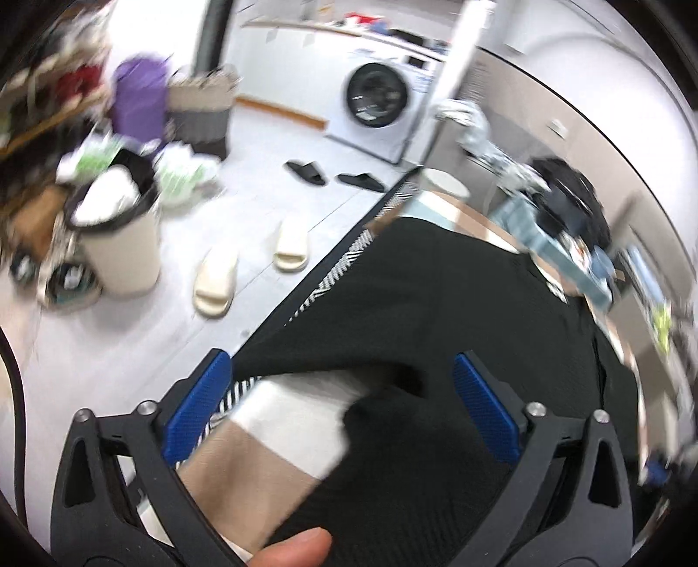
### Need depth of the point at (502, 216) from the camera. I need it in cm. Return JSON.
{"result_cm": 144.8}

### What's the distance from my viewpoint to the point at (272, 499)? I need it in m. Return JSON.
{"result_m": 0.118}

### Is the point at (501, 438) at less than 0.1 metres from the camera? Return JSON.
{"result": true}

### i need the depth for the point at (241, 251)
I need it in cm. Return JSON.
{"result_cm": 100.1}

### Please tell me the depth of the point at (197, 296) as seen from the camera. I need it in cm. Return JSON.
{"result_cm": 76.3}

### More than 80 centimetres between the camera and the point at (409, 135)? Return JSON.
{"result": true}

